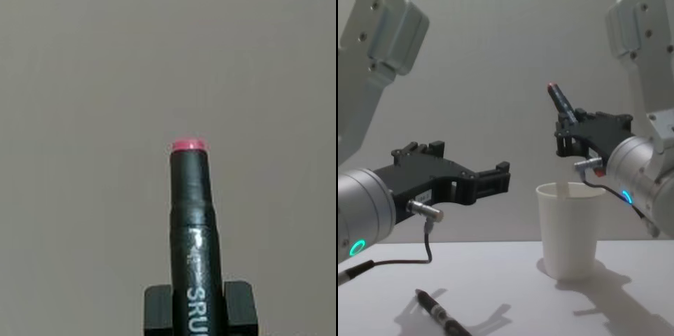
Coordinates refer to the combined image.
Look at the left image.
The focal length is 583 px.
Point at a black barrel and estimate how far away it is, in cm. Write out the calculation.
Location: (192, 234)
Endpoints: (171, 281), (221, 278)
Span in the image = √((221 − 171)² + (281 − 278)²) = 50 px
Actual span ≈ 1.3 cm
Distance = focal length × actual span ÷ span in the image = 583 × 1.3 ÷ 50 = 15.2 cm
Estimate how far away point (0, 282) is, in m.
0.324
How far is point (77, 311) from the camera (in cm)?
31.8
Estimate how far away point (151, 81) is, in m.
0.289
